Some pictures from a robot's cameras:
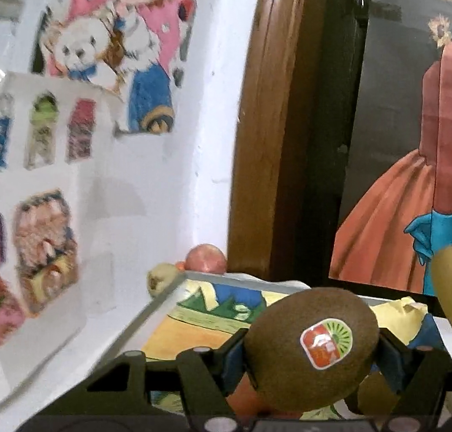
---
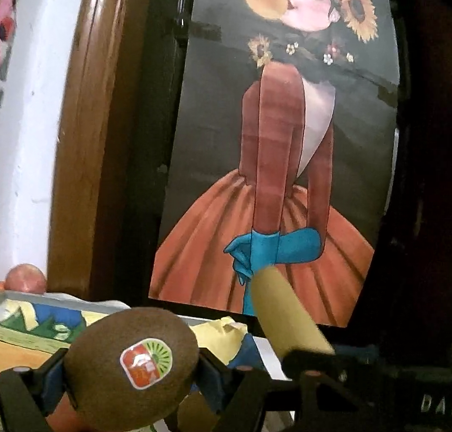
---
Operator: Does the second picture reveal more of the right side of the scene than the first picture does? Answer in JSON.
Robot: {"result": "yes"}
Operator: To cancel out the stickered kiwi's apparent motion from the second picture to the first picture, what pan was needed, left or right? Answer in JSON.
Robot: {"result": "right"}
